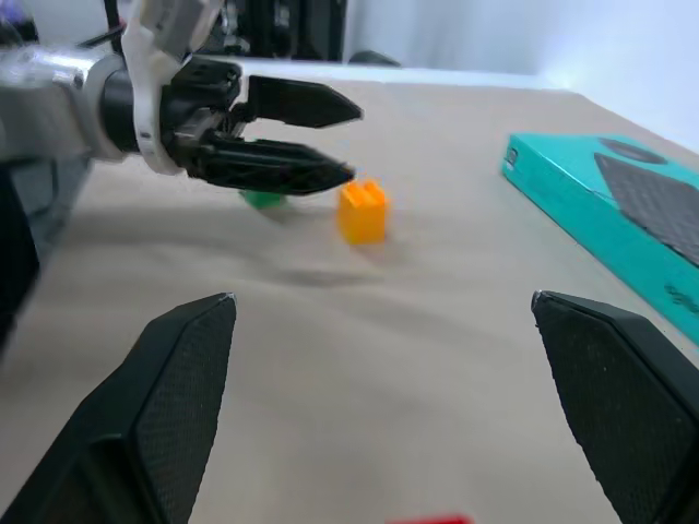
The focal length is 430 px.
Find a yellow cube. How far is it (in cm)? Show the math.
Pixel: (363, 210)
Opposite edges: (363, 182), (363, 243)
Size in the image = 243 − 182 = 61 px
Actual size ≈ 4.7 cm
Depth = focal length × actual size / size in the image = 430 × 4.7 / 61 = 33.1 cm
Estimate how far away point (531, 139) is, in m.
0.454
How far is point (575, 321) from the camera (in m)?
0.084
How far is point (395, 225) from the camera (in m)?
0.365
